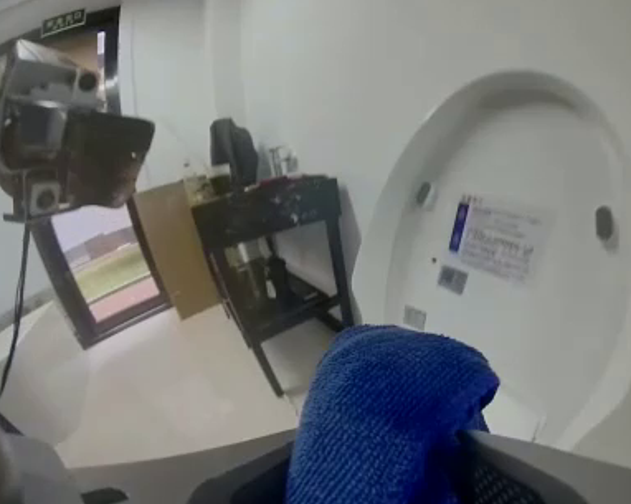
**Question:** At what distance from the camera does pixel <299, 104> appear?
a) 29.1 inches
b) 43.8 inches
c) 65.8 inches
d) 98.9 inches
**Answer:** b)

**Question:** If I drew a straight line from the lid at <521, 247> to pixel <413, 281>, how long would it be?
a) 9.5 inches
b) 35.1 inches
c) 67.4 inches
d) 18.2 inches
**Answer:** a)

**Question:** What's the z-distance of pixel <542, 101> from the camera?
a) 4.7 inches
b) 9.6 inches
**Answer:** b)

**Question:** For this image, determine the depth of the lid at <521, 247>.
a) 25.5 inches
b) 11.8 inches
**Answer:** b)

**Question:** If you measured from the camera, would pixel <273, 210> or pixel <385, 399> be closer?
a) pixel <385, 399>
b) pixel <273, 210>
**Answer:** a)

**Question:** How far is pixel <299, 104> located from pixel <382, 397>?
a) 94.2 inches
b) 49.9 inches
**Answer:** b)

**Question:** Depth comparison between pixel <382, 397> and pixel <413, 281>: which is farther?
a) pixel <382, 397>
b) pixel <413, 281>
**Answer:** b)

